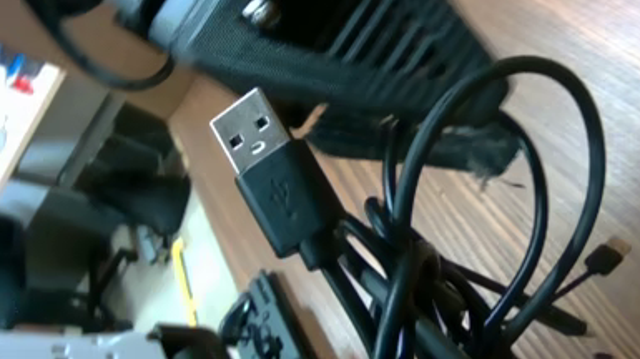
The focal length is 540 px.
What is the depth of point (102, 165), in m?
2.300
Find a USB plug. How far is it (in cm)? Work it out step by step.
Pixel: (283, 183)
Edges: (248, 202), (316, 163)
Span in pixels = √((316 - 248)² + (202 - 163)²) = 78 px
Actual span ≈ 1.6 cm
Distance = focal length · actual span / span in pixels = 540 · 1.6 / 78 = 11.1 cm
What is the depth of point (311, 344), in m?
0.512
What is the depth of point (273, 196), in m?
0.110
